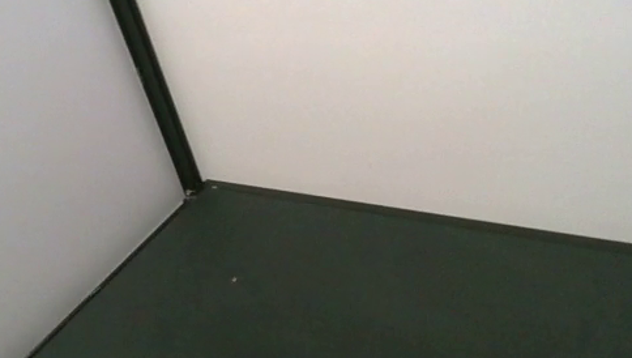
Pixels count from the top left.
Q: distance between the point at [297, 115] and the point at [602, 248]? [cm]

40.7 cm

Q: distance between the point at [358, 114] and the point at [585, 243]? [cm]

30.7 cm

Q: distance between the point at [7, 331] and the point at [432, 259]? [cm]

57.6 cm

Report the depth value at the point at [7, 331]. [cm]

71.4 cm

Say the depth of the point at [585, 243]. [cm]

69.3 cm

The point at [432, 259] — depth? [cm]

71.6 cm

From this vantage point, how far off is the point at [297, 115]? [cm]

80.4 cm

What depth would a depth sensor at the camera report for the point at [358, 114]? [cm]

75.3 cm

